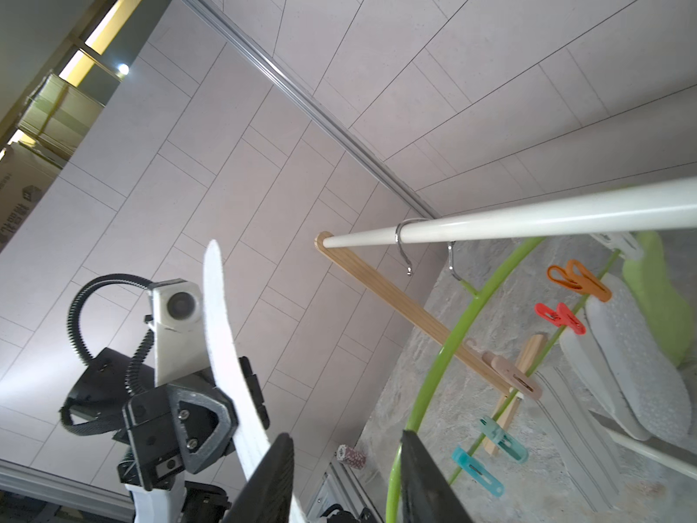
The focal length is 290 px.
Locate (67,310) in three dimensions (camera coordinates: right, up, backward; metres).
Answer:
(-0.640, -0.103, -0.644)

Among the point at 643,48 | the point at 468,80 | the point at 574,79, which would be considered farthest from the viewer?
the point at 468,80

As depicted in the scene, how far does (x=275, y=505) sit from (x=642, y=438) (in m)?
0.488

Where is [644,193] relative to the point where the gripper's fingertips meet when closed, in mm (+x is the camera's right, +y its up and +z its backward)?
(103, 77, -12)

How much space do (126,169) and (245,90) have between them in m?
0.340

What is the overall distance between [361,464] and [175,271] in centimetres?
67.5

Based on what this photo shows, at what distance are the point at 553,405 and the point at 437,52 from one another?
0.524 meters

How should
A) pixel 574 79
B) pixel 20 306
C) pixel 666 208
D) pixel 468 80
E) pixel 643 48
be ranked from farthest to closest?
1. pixel 20 306
2. pixel 468 80
3. pixel 574 79
4. pixel 643 48
5. pixel 666 208

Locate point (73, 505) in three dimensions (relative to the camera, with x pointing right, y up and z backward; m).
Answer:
(-0.621, -0.513, -0.616)

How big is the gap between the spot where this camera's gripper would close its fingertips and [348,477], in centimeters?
84.4

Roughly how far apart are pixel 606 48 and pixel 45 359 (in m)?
1.123

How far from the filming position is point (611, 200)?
11.1cm

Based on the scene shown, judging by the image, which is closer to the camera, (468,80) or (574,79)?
(574,79)

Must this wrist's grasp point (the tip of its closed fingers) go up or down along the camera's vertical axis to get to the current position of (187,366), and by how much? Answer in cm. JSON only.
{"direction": "down", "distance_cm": 3.7}

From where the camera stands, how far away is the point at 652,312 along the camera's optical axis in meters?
0.319

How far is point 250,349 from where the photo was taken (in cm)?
78.7

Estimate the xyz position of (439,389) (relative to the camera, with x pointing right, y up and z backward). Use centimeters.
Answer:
(21.8, -28.9, -69.3)

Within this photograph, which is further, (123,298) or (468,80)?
(123,298)

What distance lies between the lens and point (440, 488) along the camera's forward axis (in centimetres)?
6.6

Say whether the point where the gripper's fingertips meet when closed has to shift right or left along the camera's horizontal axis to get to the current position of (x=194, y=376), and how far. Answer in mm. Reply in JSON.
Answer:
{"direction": "left", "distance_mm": 131}

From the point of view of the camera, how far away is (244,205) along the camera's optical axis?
2.559 ft

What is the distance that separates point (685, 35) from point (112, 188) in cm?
98.0

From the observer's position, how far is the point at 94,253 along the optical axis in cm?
66.4

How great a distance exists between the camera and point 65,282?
25.37 inches

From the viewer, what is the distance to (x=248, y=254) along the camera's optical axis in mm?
787

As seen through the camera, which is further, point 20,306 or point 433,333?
point 20,306

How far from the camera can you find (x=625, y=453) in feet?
1.286
